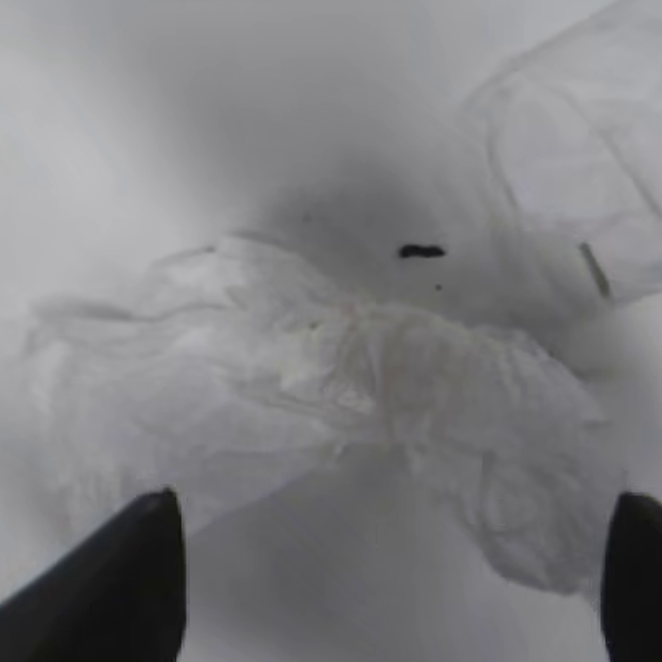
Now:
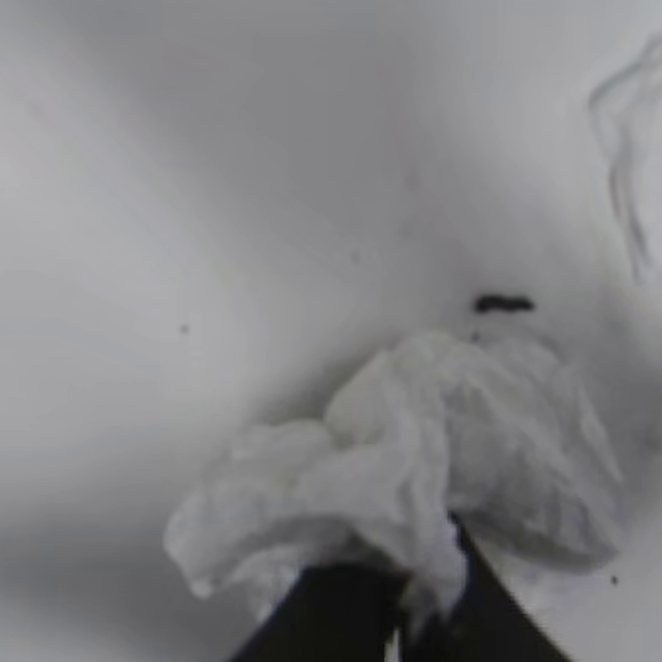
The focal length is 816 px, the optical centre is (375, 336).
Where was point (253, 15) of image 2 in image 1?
[218, 45]
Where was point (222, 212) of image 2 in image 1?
[202, 187]
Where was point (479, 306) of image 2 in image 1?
[403, 254]
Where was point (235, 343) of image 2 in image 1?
[217, 289]
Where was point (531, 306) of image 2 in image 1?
[442, 253]
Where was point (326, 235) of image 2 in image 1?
[282, 204]
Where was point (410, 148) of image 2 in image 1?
[340, 137]
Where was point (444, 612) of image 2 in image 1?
on the gripper
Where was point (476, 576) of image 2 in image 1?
on the gripper
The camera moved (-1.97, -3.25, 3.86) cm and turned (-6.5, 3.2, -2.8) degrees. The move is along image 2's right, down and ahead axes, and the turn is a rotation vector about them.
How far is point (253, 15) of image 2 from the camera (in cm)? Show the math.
Same point in image 1: (218, 45)
Lens distortion: small
Corrected for the turn = (218, 45) rotated by (6.5, -3.2, 2.8) degrees = (179, -78)
Shift in y = -78 - 15 = -93 px
Pixels from centre = -78 - 336 = -414 px
Depth = (focal length * move down - pixels from centre * move ahead) / shift = (816 * (-3.25) - (-414) * 3.86) / (-93) = (-2652 - (-1598.04)) / (-93) = -1053.96 / (-93) = 11.3 cm
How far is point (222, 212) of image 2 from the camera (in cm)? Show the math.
Same point in image 1: (202, 187)
Lens distortion: small
Corrected for the turn = (202, 187) rotated by (6.5, -3.2, 2.8) degrees = (158, 76)
Shift in y = 76 - 212 = -136 px
Pixels from centre = 76 - 336 = -260 px
Depth = (focal length * move down - pixels from centre * move ahead) / shift = (816 * (-3.25) - (-260) * 3.86) / (-136) = (-2652 - (-1003.6)) / (-136) = -1648.4 / (-136) = 12.1 cm
